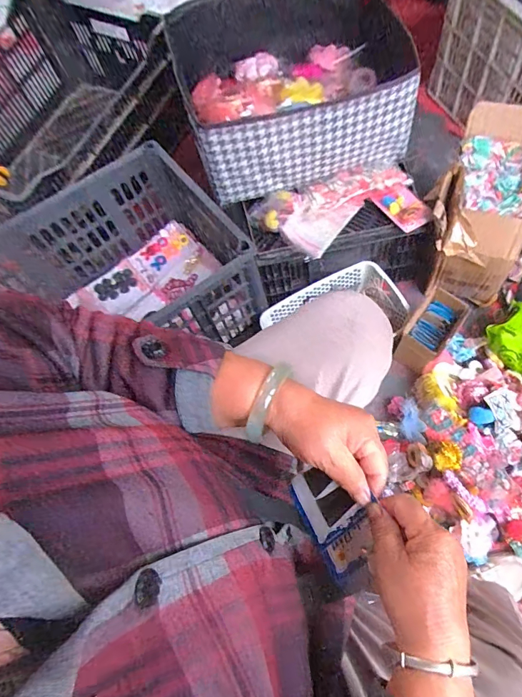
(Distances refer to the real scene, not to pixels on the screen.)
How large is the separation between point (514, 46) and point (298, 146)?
1.996ft

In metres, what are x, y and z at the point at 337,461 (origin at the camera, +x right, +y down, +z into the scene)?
(0.064, 0.093, 0.302)

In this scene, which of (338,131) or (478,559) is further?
(338,131)

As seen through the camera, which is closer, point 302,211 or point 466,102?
point 302,211

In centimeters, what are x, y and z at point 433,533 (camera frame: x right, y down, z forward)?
(12.5, 13.5, 25.1)

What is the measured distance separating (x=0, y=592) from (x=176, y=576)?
0.079m

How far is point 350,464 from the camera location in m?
0.304

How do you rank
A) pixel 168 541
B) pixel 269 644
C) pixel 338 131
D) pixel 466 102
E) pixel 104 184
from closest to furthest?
pixel 269 644
pixel 168 541
pixel 338 131
pixel 104 184
pixel 466 102

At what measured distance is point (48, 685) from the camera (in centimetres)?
13.3

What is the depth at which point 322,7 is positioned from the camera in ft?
3.147

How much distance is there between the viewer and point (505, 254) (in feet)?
2.476

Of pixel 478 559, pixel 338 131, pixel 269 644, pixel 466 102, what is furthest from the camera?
pixel 466 102

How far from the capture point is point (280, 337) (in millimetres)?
463

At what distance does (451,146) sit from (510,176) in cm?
46.3

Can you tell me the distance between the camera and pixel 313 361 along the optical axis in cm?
44.7

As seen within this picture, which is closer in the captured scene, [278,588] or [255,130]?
[278,588]

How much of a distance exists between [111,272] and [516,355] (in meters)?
0.923

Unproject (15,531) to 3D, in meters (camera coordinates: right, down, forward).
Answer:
(-0.092, 0.074, 0.166)

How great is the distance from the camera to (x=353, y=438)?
302 millimetres

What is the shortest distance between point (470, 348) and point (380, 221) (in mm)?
340

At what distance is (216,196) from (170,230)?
0.549ft

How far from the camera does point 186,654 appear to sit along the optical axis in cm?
18.3

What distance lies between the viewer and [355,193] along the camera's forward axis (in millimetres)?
837
